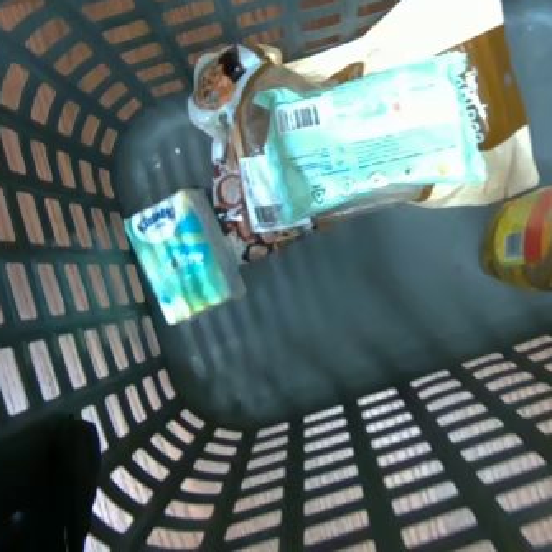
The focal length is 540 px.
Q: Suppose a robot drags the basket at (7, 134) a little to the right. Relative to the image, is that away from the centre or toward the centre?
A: toward the centre
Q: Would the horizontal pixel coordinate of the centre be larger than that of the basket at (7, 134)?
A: yes
